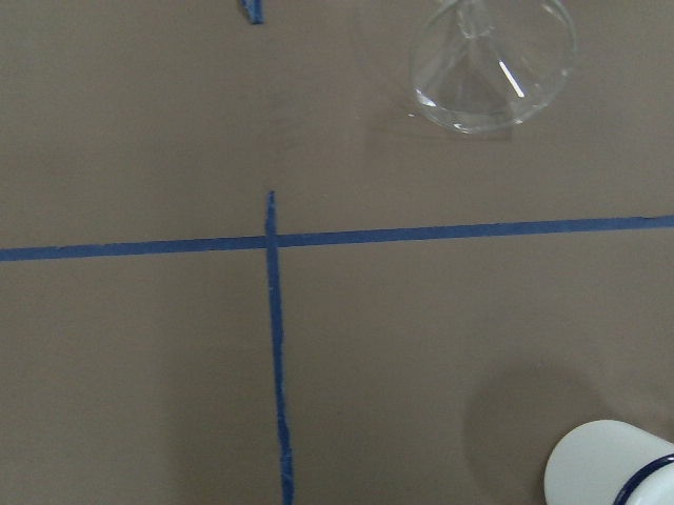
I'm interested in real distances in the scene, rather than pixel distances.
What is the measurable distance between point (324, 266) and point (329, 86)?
14.3 centimetres

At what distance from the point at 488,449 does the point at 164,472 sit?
249mm

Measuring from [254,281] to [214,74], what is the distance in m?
0.168

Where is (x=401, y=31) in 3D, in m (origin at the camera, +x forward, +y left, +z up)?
(0.392, -0.051, 0.180)

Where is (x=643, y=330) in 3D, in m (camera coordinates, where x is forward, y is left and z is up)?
(0.385, -0.242, -0.060)

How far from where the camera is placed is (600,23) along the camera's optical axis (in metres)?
0.394

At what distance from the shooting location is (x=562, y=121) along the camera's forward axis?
0.391 m

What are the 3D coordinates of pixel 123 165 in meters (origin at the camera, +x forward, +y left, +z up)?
(0.385, 0.168, 0.071)

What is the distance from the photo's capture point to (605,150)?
0.390 metres

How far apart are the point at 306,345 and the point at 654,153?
1.039 ft

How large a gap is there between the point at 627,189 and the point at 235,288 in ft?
1.049

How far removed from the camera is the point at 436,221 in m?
0.386

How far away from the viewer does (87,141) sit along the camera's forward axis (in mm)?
385

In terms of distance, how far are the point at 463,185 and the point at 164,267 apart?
0.798 ft

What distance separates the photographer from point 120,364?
0.377 meters

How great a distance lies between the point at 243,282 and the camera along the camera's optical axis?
38.2 cm

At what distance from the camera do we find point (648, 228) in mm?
388

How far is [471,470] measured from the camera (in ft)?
1.241
